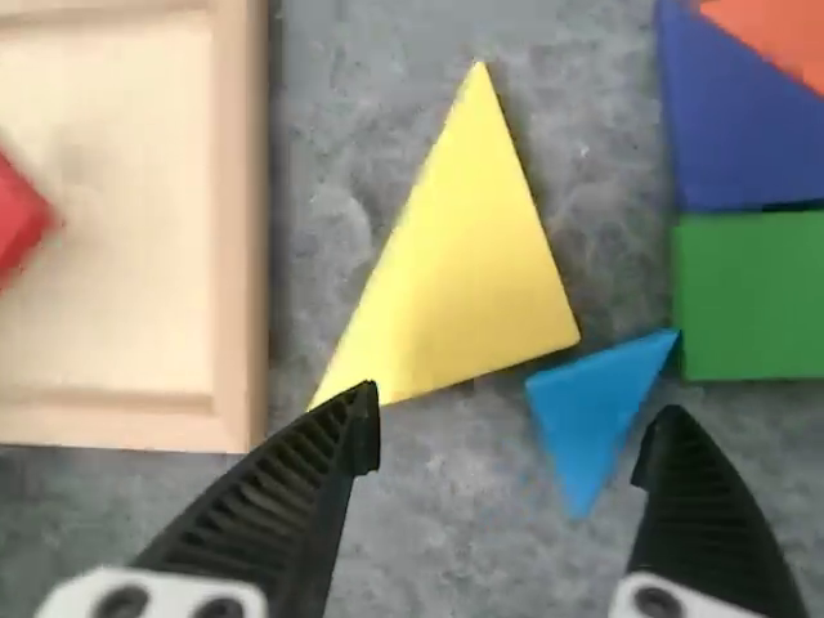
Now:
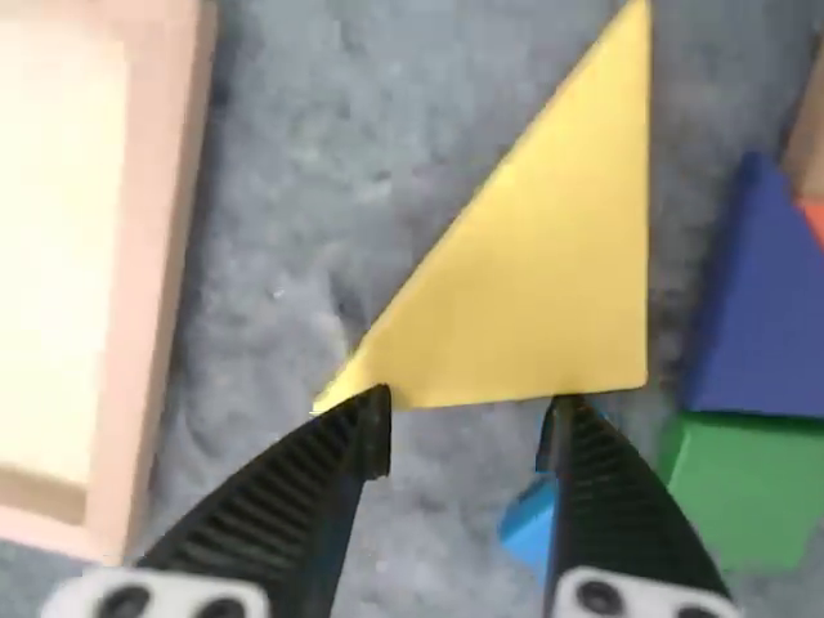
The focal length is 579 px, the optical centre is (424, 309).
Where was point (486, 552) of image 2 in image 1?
[537, 432]
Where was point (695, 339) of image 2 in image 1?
[662, 155]
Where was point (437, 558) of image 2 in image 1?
[492, 447]
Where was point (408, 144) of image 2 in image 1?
[390, 62]
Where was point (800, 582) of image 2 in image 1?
out of view
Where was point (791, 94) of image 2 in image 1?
out of view
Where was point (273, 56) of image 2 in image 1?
[291, 29]
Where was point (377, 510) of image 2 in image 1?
[427, 403]
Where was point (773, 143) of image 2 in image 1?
out of view
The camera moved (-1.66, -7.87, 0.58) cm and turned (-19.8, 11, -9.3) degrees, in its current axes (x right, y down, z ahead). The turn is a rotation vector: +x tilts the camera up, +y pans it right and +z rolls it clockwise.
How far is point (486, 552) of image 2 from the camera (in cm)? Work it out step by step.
Same point in image 1: (537, 432)
Lens distortion: small
Without the rotation = (537, 432) rotated by (19.8, -11, 9.3) degrees = (418, 237)
Disparity in y = 237 - 552 = -315 px
Pixels from centre = 237 - 309 = -72 px
Depth = (focal length * move down - pixels from centre * move ahead) / disparity = (579 * (-7.87) - (-72) * 0.58) / (-315) = (-4556.73 - (-41.76)) / (-315) = -4514.97 / (-315) = 14.3 cm
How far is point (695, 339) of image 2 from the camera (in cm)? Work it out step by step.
Same point in image 1: (662, 155)
Lens distortion: small
Without the rotation = (662, 155) rotated by (19.8, -11, 9.3) degrees = (606, -33)
Disparity in y = -33 - 339 = -372 px
Pixels from centre = -33 - 309 = -342 px
Depth = (focal length * move down - pixels from centre * move ahead) / disparity = (579 * (-7.87) - (-342) * 0.58) / (-372) = (-4556.73 - (-198.36)) / (-372) = -4358.37 / (-372) = 11.7 cm
